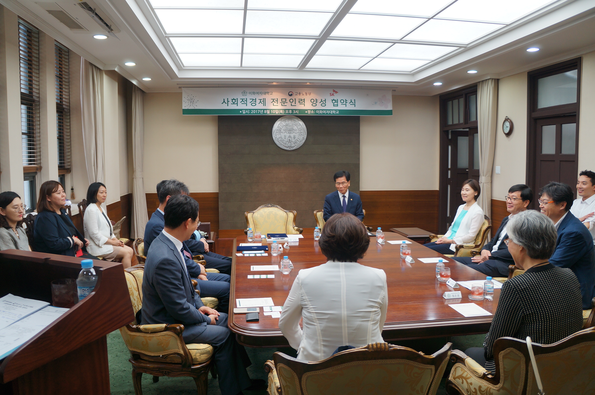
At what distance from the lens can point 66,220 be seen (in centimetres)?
410

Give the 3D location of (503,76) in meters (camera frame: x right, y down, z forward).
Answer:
(3.24, -1.91, 6.09)

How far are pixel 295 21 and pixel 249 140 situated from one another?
335 cm

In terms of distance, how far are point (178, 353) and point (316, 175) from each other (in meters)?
5.73

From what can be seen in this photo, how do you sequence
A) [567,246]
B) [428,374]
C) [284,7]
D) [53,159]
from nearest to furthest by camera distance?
[428,374]
[567,246]
[284,7]
[53,159]

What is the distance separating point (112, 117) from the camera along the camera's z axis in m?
6.12

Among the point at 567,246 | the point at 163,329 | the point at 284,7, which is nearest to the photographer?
the point at 163,329

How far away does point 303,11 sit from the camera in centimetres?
401

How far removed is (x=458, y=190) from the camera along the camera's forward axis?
7.71m

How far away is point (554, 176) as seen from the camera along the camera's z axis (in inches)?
209

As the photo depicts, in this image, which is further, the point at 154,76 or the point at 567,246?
the point at 154,76

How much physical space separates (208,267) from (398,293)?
2.33 m

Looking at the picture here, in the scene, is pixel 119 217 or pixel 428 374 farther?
pixel 119 217

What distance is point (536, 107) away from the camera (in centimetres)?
559

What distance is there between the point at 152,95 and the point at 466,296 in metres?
6.76

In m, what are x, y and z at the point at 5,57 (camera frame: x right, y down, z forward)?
(-2.86, -1.37, 3.79)

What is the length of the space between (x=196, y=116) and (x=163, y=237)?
5698 millimetres

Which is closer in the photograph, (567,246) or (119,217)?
(567,246)

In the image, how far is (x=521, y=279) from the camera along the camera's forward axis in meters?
1.70

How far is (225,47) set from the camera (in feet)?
16.9

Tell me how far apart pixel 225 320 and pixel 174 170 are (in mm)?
5500

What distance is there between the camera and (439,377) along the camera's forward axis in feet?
4.71

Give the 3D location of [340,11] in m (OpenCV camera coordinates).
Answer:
(0.44, -1.90, 3.96)
